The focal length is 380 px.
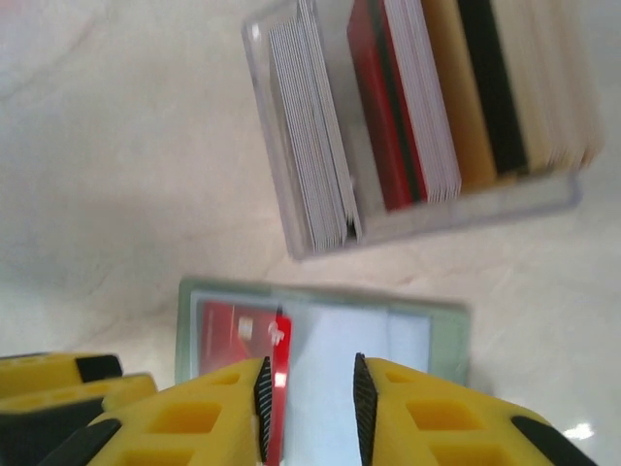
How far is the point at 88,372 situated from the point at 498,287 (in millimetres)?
210

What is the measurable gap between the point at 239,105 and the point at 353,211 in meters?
0.111

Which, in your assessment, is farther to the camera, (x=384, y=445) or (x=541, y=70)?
(x=541, y=70)

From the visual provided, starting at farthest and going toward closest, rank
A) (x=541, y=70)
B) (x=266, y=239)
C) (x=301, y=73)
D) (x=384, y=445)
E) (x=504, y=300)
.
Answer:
(x=266, y=239) > (x=504, y=300) > (x=301, y=73) > (x=541, y=70) > (x=384, y=445)

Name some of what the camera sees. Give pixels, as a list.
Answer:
- clear rack (466, 209)

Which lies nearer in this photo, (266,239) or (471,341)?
(471,341)

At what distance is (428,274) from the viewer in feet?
0.604

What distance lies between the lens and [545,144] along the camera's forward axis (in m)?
0.103

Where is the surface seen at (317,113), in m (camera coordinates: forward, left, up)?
(0.138, -0.004, 0.044)

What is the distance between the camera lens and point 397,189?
0.142 m

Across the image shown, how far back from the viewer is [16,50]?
0.266 metres

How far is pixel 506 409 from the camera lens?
0.213ft

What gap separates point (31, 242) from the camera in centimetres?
27.1

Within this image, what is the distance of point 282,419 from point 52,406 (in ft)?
0.361

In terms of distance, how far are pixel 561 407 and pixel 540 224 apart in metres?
0.082

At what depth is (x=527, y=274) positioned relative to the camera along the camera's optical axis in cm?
17.0

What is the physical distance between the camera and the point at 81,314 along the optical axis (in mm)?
258

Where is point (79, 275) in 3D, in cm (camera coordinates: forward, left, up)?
(25.7, 15.4, -2.8)
